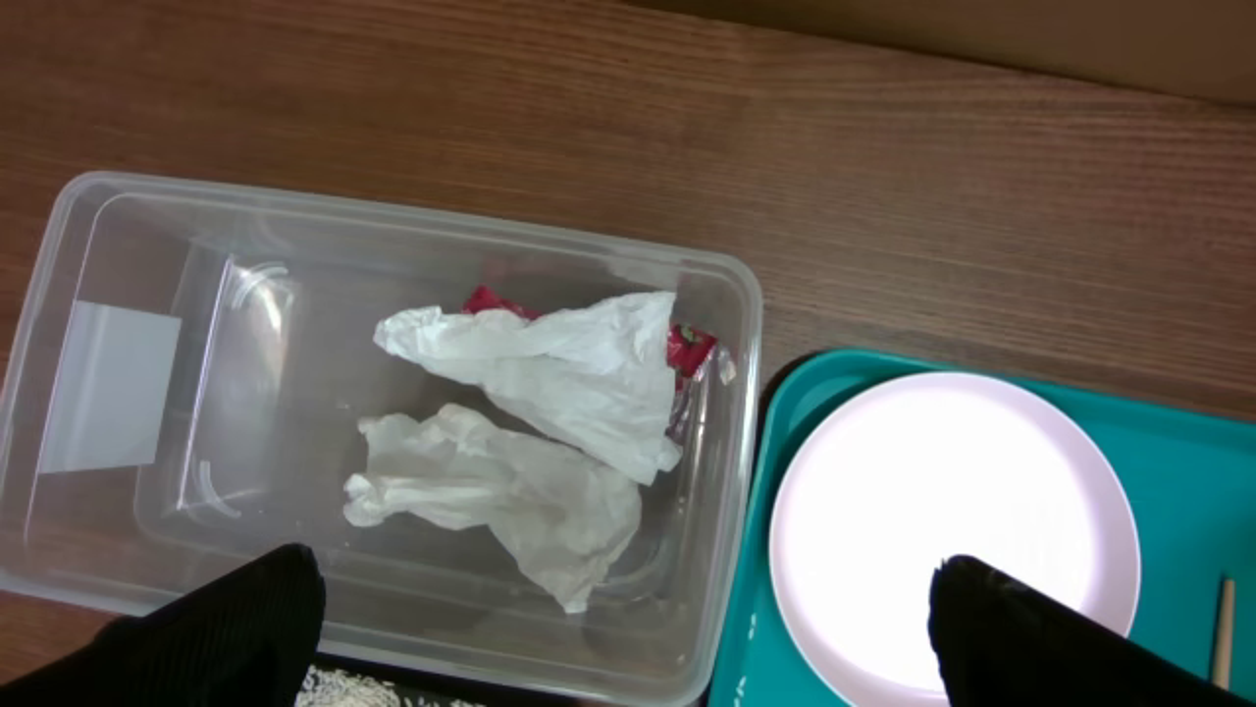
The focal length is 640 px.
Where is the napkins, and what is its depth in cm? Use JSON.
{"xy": [570, 374], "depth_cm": 31.9}
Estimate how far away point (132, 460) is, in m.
0.337
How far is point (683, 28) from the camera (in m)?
0.382
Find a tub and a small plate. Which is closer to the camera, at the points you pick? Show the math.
Tub: at (118, 234), depth: about 31.0 cm
Small plate: at (942, 531), depth: about 34.3 cm
Comparison: 31.0 < 34.3
Answer: tub
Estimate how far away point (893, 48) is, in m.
0.373
